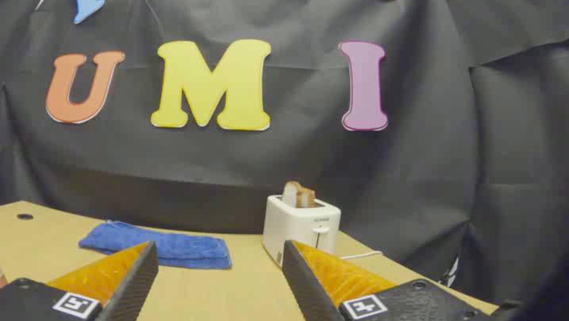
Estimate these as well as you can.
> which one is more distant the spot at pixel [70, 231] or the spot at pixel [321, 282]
The spot at pixel [70, 231]
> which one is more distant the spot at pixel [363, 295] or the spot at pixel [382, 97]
The spot at pixel [382, 97]
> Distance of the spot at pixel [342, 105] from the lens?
704 mm
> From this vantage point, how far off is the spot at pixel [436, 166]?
704 mm
